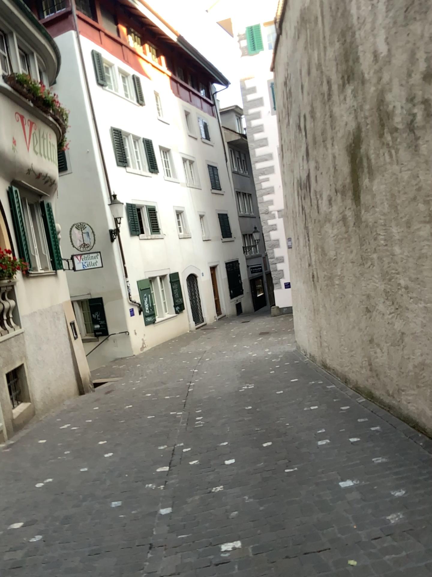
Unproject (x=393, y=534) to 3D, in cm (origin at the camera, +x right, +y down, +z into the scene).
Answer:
(96, 135, 255)

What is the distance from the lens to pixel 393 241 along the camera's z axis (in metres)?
4.13

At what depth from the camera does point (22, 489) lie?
171 inches

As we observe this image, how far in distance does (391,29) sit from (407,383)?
9.52 ft

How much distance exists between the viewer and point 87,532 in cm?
327

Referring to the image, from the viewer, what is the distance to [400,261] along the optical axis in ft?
13.4

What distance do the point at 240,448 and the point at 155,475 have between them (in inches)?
33.6

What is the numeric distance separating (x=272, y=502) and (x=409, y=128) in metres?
2.81

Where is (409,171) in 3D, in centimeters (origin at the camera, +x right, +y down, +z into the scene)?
(146, -83, 358)

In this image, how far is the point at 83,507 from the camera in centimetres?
373

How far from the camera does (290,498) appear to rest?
127 inches

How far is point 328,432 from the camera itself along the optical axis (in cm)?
453

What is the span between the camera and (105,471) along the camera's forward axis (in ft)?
15.0

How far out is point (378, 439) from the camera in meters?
4.11

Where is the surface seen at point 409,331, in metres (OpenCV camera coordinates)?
(1.67, 0.42, 4.09)
